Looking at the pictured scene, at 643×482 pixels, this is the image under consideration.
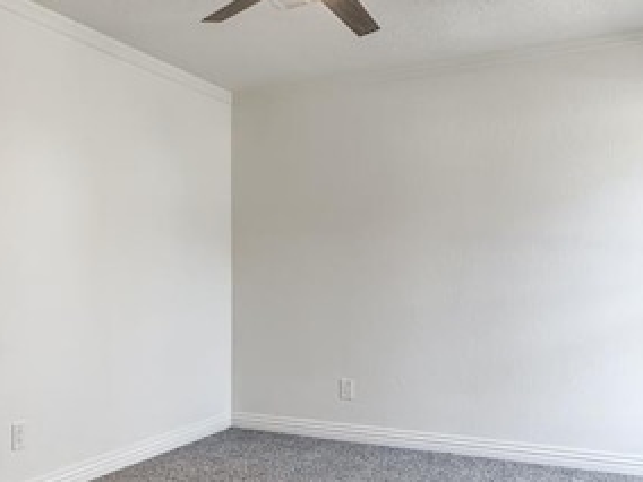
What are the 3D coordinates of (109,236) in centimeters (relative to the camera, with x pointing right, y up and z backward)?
(-117, 2, -389)

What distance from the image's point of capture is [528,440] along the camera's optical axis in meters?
4.29

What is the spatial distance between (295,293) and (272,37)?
1.70 m

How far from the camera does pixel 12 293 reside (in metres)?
3.22

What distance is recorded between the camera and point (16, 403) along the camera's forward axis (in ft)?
10.5

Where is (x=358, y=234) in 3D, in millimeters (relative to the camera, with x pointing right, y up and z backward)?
(219, 33, -4718)

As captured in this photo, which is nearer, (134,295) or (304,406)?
(134,295)

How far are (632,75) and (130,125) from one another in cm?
275

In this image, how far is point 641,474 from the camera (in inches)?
160

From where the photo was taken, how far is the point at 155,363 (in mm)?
4217

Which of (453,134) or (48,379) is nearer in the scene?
(48,379)

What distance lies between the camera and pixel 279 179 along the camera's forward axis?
4.95 meters

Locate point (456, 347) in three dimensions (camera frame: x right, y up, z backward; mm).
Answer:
(791, -651, -4460)

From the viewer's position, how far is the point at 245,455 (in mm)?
4205

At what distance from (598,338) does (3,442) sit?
10.4ft

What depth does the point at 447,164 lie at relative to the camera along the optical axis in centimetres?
453

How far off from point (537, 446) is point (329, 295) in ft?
5.03

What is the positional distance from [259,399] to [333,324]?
76cm

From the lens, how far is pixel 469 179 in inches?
177

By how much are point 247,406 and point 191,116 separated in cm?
199

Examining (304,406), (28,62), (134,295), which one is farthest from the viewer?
(304,406)

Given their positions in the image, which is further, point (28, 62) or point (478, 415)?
point (478, 415)

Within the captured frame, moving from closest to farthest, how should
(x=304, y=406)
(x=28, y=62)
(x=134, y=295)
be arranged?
(x=28, y=62) < (x=134, y=295) < (x=304, y=406)
